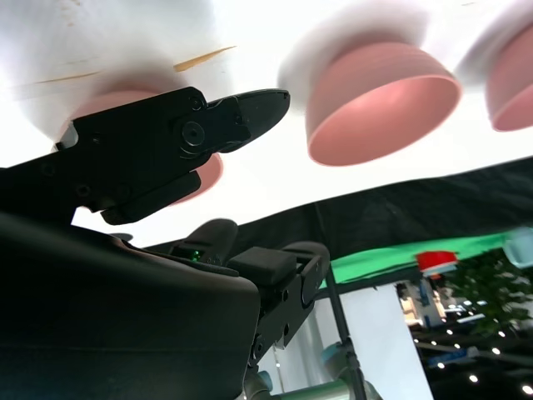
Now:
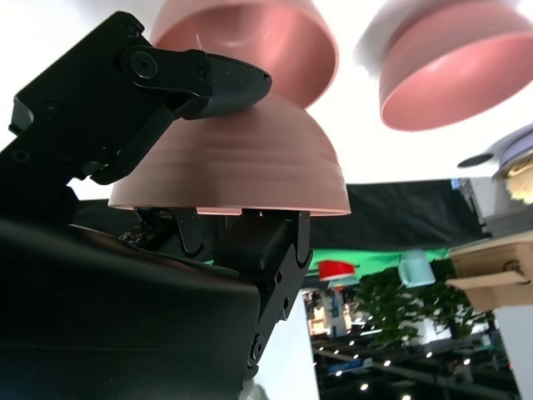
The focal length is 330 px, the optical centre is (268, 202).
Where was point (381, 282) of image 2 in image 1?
[474, 264]
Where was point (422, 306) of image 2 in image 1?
[529, 284]
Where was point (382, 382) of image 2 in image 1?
[495, 372]
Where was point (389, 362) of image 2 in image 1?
[498, 349]
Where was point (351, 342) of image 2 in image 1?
[449, 331]
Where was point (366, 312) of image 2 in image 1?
[462, 297]
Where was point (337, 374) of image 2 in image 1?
[440, 366]
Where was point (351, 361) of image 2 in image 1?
[453, 351]
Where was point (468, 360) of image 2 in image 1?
out of view
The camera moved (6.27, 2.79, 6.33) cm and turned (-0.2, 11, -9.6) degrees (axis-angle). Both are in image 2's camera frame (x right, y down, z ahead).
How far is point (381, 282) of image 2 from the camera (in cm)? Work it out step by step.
Same point in image 1: (474, 264)
Lens distortion: small
With the camera's turn undone = (474, 264) rotated by (0.2, -11, 9.6) degrees = (383, 283)
Shift in x = 383 − 381 = 2 px, too small to triangulate
Depth ≈ 339.4 cm
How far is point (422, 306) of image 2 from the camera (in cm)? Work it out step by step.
Same point in image 1: (529, 284)
Lens distortion: small
With the camera's turn undone = (529, 284) rotated by (0.2, -11, 9.6) degrees = (424, 306)
Shift in x = 424 − 422 = 2 px, too small to triangulate
Depth ≈ 330.1 cm
